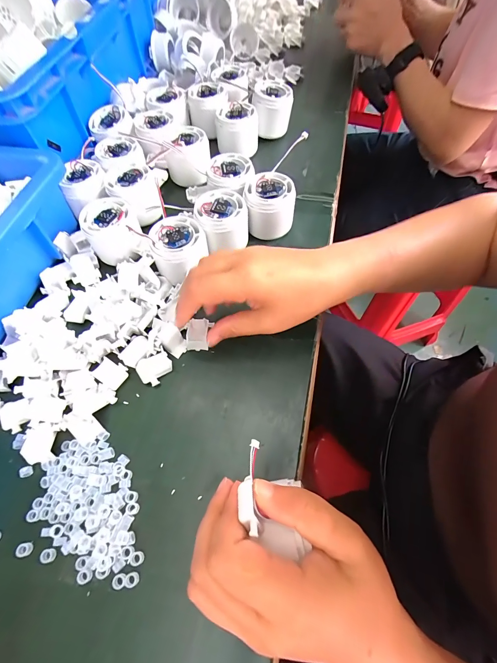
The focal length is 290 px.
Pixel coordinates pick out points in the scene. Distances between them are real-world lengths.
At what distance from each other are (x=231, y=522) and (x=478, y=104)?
2.085 feet

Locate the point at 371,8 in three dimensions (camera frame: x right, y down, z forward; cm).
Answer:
(20.4, -53.2, 52.8)

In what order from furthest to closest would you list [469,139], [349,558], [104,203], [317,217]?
[469,139]
[317,217]
[104,203]
[349,558]

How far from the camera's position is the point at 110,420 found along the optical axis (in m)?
0.258

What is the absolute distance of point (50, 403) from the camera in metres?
0.256

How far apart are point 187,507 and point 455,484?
0.901ft

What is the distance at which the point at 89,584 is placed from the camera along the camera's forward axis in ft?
0.651

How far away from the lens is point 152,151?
402 millimetres

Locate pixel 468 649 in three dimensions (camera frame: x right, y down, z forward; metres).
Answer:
(0.222, 0.323, 0.279)

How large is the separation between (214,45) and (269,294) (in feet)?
1.831

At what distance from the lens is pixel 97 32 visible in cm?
40.2

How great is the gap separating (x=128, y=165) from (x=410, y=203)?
60.0 centimetres

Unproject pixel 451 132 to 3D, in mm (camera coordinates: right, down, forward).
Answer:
(325, -317, 499)

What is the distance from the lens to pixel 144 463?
240 mm

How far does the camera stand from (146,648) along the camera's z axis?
0.183 meters

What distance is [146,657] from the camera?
0.592 ft

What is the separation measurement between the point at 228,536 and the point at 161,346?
0.177 meters

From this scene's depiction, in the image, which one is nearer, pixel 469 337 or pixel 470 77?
pixel 470 77

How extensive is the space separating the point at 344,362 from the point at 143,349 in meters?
0.299

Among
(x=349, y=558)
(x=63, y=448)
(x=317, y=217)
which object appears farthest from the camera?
(x=317, y=217)

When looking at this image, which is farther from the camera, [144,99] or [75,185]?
[144,99]

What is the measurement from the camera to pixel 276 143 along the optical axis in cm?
48.2

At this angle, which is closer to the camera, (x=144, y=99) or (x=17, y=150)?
(x=17, y=150)
